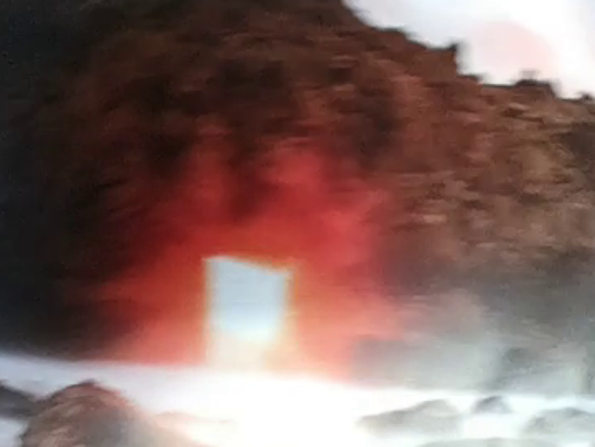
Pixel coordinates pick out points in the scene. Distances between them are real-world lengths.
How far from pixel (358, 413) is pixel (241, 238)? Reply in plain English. Somewhere around 6.7 cm.
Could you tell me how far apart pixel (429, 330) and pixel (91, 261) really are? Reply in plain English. I'd say 10.5 cm.
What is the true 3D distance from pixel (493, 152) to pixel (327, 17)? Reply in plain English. My estimate is 6.7 cm.
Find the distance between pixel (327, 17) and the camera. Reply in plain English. It's about 15.7 cm away.
